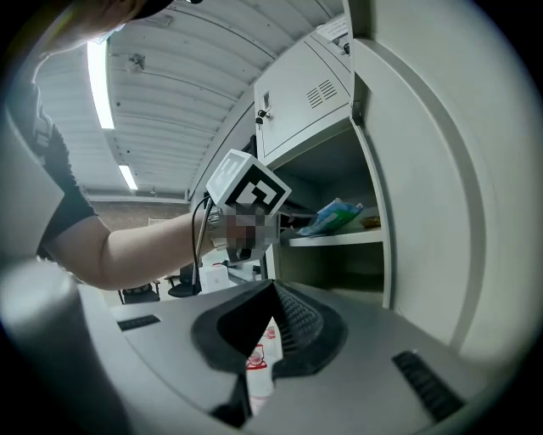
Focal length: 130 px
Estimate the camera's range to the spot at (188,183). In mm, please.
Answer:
3416 mm or so.
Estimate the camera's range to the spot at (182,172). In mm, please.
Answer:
2793 mm or so.
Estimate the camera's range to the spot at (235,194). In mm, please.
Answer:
130 mm or so.
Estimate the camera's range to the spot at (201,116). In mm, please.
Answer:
1469 mm or so.
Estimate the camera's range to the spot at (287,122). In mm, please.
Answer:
291 mm or so.
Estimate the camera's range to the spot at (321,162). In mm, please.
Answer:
393 mm or so.
